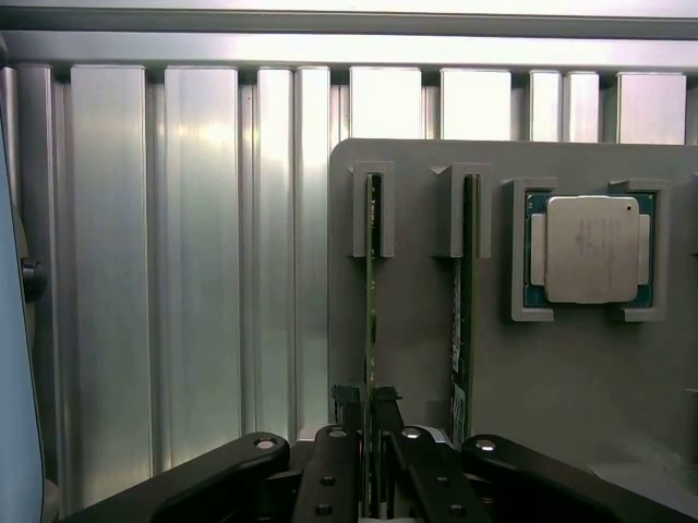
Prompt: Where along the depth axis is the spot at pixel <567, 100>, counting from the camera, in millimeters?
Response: 190 millimeters

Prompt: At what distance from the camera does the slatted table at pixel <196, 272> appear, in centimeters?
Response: 18.5 centimeters

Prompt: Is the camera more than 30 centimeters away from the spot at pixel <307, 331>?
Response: No

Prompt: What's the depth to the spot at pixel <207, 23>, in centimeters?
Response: 18.4 centimeters

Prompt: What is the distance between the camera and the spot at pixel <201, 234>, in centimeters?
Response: 18.4 centimeters

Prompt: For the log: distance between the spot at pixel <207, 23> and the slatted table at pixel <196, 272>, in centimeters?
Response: 10.8 centimeters

